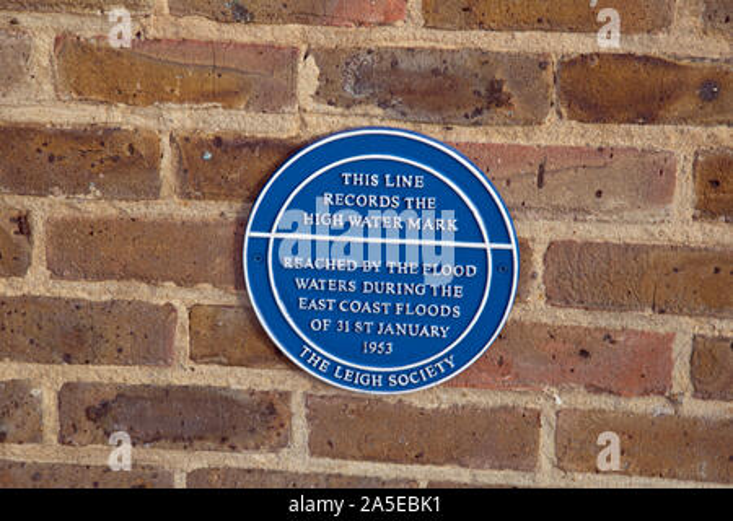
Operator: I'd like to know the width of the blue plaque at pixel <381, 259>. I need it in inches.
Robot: 9.8 in or so.
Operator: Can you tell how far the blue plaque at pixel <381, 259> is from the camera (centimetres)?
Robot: 97.6 cm from the camera.
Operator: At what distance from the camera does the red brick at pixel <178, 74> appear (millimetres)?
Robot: The camera is 967 mm from the red brick at pixel <178, 74>.
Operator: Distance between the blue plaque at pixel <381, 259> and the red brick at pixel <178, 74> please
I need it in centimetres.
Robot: It's about 24.7 cm.
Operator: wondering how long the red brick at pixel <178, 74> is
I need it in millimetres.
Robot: It measures roughly 212 mm.
